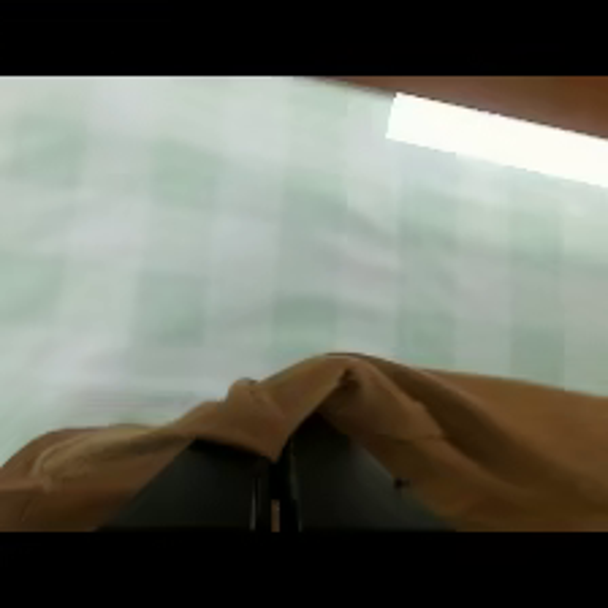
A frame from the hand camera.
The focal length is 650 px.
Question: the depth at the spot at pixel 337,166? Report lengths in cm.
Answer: Approx. 41.0 cm.

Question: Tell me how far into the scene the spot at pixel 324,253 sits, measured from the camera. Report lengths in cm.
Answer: Approx. 39.4 cm.

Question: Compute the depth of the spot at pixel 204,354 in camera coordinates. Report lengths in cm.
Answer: Approx. 36.1 cm.

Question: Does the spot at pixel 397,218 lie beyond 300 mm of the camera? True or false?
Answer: True.

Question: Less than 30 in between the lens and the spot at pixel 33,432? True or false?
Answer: True.

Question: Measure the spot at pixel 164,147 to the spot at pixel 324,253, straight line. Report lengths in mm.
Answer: Approx. 113 mm.

